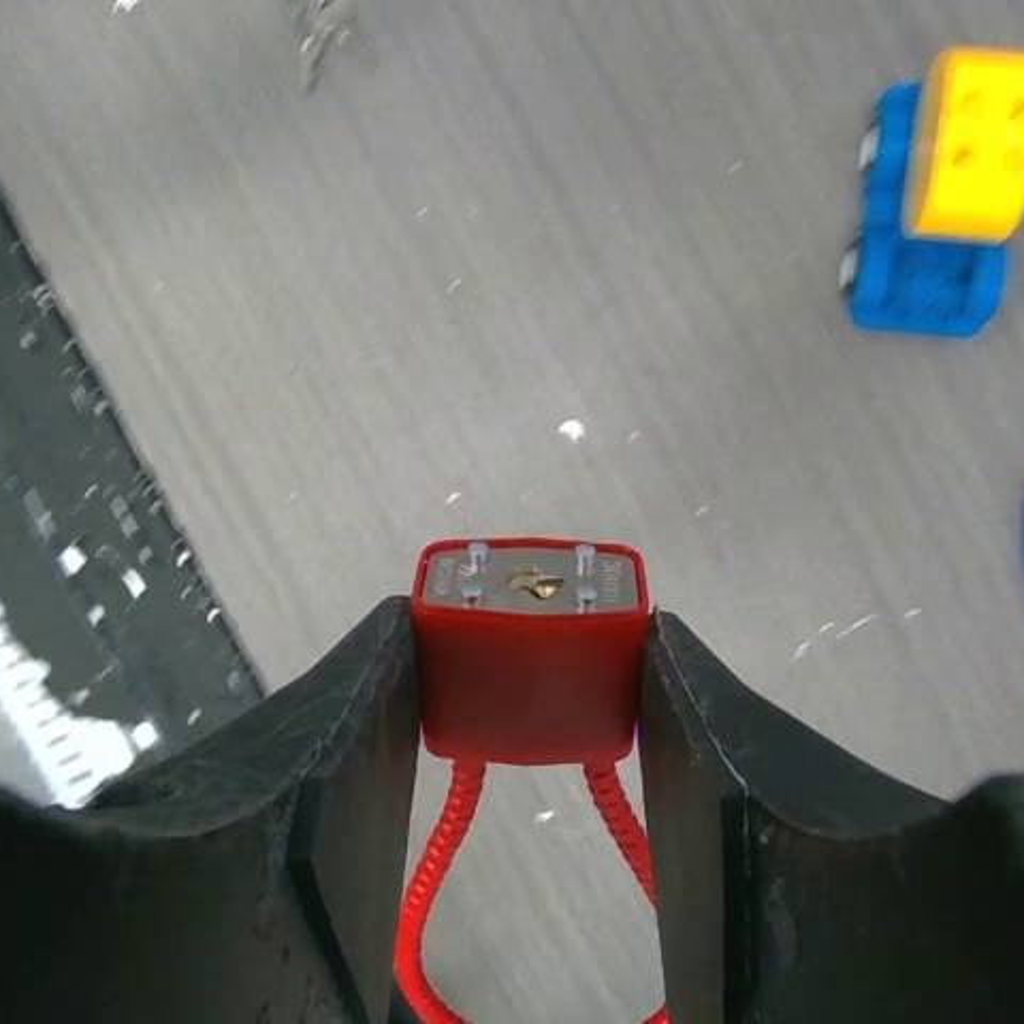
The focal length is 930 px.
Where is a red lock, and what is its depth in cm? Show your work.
Location: (530, 606)
Opposite edges: (531, 538), (531, 764)
Size in pixels = 764 − 538 = 226 px
Real size ≈ 3.4 cm
Distance = focal length × real size / size in pixels = 930 × 3.4 / 226 = 14.0 cm
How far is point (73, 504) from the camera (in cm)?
44.9
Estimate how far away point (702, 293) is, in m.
0.401
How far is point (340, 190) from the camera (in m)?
0.412
